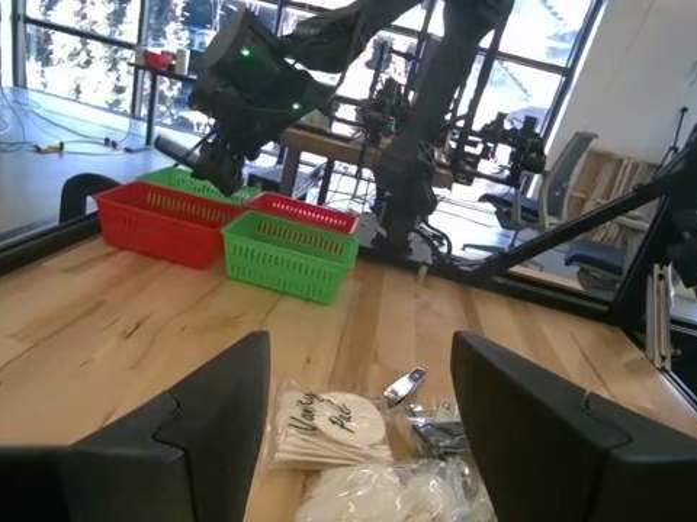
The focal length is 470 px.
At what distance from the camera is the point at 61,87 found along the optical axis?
13.668 ft

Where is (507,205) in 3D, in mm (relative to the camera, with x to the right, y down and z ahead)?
(1058, -373, 3194)

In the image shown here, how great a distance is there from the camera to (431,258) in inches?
28.63

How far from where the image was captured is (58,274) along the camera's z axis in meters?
0.455

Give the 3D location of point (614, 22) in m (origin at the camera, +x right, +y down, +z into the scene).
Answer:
(2.145, -1.926, 3.880)

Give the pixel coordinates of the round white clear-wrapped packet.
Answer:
[327, 425]

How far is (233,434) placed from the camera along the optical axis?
73 millimetres

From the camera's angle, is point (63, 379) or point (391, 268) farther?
point (391, 268)

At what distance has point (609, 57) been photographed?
3.961 m

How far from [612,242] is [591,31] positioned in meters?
2.156

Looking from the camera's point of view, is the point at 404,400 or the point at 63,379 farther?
the point at 404,400

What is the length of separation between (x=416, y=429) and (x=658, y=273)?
0.511m

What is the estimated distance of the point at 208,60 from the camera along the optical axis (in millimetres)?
515

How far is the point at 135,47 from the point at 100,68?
61.3 cm

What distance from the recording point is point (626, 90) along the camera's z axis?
402.9 cm

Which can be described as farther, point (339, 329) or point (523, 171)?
point (523, 171)

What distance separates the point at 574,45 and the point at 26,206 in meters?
4.190

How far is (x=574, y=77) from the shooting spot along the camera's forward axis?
4.025 meters
